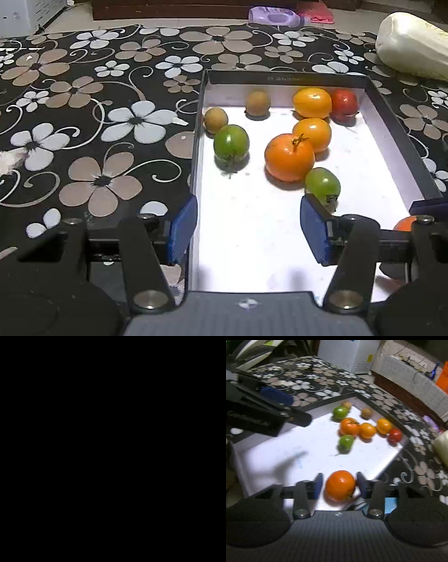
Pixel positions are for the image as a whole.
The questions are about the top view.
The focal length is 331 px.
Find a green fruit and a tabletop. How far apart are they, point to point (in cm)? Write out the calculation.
Green fruit: at (231, 142), depth ≈ 26.3 cm
Tabletop: at (43, 121), depth ≈ 29.9 cm
Difference in the image plane ≈ 20.4 cm
Depth difference = 29.9 − 26.3 = 3.6 cm
Total distance = √(difference in the image plane² + depth difference²) = √(20.4² + 3.6²) = 20.7 cm
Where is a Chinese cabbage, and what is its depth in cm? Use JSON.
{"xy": [427, 53], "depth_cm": 40.7}
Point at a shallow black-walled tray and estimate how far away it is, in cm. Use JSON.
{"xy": [400, 130], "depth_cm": 27.0}
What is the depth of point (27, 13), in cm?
135.7
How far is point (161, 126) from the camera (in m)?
0.312
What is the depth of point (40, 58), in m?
0.401
